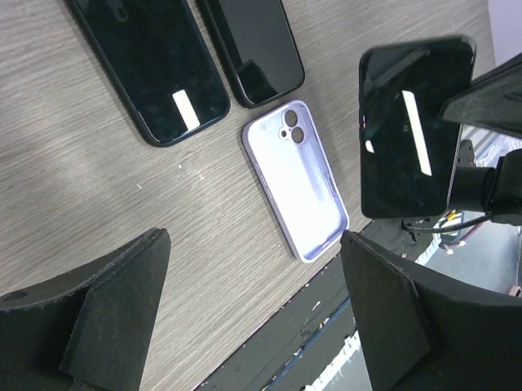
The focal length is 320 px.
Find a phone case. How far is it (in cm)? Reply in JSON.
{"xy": [294, 173], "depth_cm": 31.5}
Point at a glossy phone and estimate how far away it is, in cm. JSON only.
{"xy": [409, 79], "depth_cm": 21.3}
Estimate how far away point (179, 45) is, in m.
0.231
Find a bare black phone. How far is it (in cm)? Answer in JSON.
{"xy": [148, 44], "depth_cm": 21.9}
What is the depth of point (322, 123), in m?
0.333
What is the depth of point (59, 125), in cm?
20.3
